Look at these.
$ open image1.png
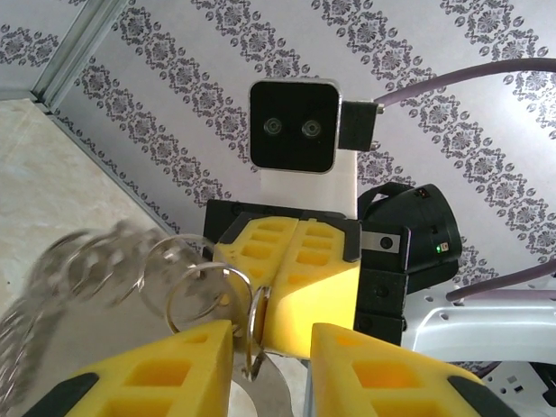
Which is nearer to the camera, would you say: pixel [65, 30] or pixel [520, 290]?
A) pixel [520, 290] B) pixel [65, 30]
A) pixel [520, 290]
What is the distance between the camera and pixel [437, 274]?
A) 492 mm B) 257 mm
B) 257 mm
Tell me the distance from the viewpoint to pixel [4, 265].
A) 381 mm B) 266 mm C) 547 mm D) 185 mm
A) 381 mm
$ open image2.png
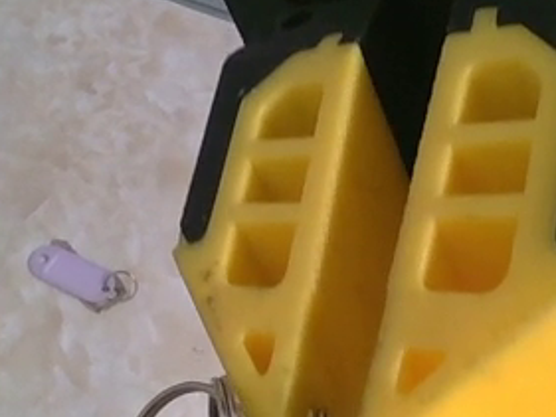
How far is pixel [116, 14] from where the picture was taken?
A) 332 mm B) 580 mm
B) 580 mm
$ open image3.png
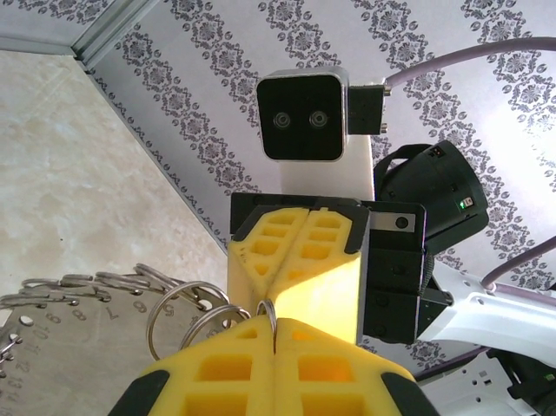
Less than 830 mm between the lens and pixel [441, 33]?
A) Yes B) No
A) Yes
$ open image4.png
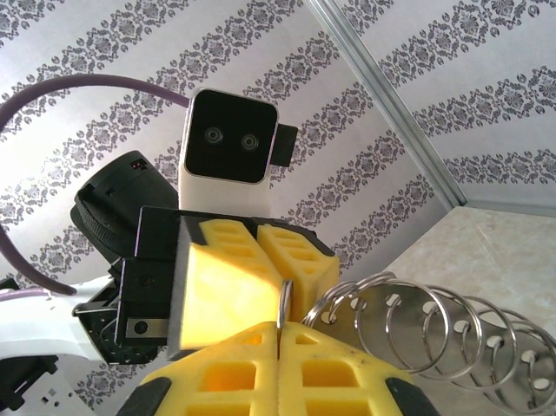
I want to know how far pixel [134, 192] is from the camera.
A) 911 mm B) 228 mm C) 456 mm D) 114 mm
B) 228 mm
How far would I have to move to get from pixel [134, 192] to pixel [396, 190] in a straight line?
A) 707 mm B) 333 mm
A) 707 mm
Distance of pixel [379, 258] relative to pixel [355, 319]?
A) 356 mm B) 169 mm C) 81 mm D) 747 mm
D) 747 mm
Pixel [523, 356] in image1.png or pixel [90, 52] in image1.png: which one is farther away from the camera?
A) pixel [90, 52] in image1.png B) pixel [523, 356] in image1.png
A) pixel [90, 52] in image1.png
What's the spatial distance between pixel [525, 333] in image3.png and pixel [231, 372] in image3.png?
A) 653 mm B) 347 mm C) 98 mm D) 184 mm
B) 347 mm
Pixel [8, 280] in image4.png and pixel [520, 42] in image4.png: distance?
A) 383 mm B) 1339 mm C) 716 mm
C) 716 mm
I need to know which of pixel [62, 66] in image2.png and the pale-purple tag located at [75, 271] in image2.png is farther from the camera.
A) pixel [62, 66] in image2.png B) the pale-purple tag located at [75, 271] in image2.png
A) pixel [62, 66] in image2.png
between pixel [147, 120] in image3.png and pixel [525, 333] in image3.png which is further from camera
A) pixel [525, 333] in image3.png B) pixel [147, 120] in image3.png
B) pixel [147, 120] in image3.png
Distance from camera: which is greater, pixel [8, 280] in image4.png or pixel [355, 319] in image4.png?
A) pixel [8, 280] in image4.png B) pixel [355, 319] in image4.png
A) pixel [8, 280] in image4.png
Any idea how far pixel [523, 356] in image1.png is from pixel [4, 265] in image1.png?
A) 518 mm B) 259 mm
A) 518 mm
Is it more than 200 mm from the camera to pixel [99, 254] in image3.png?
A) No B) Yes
B) Yes
